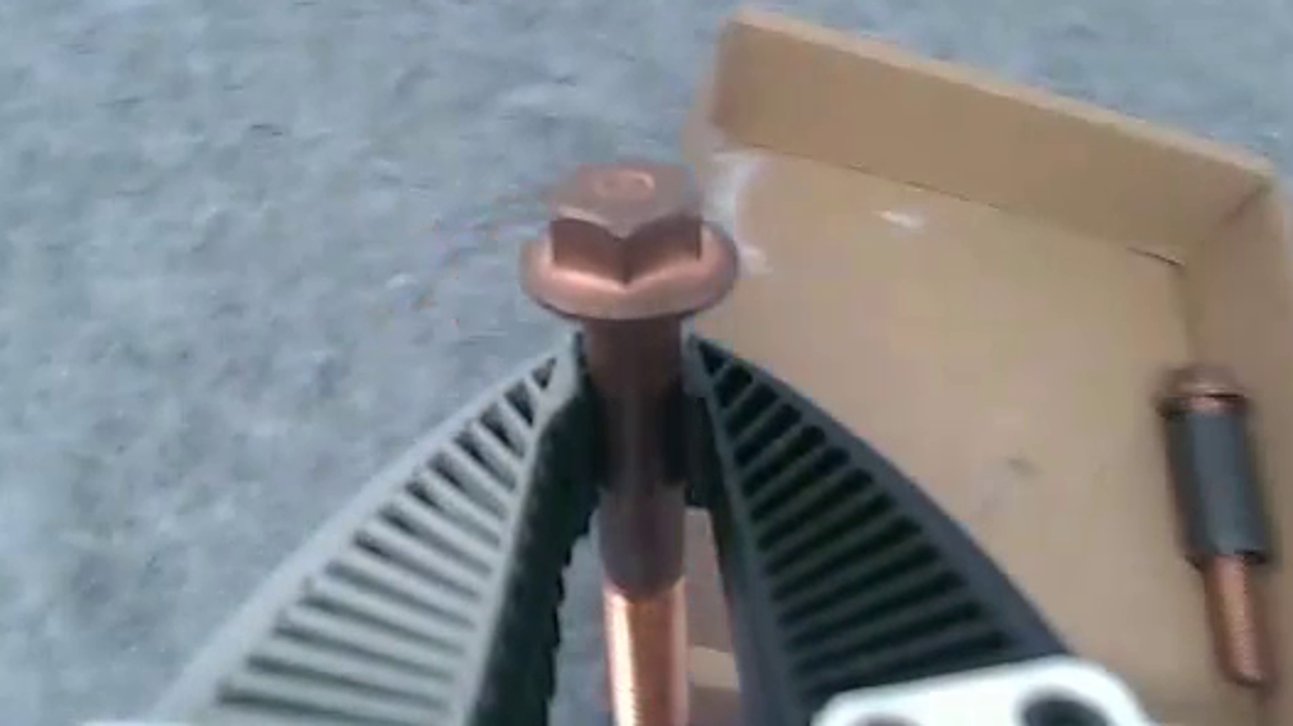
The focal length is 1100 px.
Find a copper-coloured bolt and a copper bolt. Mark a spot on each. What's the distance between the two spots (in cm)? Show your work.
Copper-coloured bolt: pixel (1227, 540), depth: about 25.4 cm
Copper bolt: pixel (626, 263), depth: about 10.2 cm
Offset across the image: about 14.0 cm
Depth offset = 25.4 - 10.2 = 15.2 cm
Distance = sqrt(offset across the image^2 + depth offset^2) = sqrt(14.0^2 + 15.2^2) = 20.7 cm
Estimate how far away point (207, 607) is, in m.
0.199
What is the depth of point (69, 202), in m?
0.257
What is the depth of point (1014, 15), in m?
0.383
